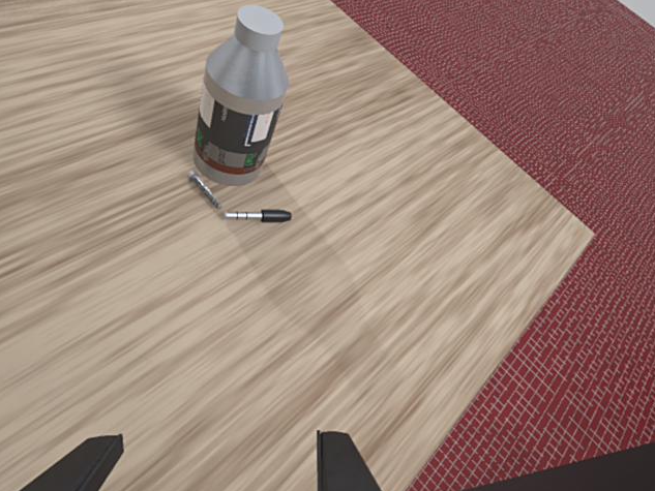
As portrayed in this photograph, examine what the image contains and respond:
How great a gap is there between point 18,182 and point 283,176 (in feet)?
0.65

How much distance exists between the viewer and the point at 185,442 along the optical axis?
27.9cm

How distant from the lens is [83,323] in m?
0.30

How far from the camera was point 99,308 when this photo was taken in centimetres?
30.5

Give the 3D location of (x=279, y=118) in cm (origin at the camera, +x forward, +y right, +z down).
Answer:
(46.0, -4.6, -12.3)

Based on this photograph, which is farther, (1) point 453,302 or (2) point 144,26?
(2) point 144,26

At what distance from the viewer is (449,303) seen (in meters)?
0.40

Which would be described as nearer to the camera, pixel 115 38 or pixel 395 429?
pixel 395 429

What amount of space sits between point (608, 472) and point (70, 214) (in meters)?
0.71

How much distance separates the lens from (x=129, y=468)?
0.26 meters

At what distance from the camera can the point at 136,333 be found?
0.998 ft

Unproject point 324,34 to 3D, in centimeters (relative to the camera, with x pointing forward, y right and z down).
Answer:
(56.6, -0.4, -25.2)

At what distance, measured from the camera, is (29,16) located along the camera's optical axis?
1.398ft

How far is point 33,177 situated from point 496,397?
1.34m

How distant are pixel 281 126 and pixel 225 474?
1.002ft

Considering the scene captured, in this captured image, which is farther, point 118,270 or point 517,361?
point 517,361

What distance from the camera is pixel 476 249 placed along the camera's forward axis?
1.472 feet
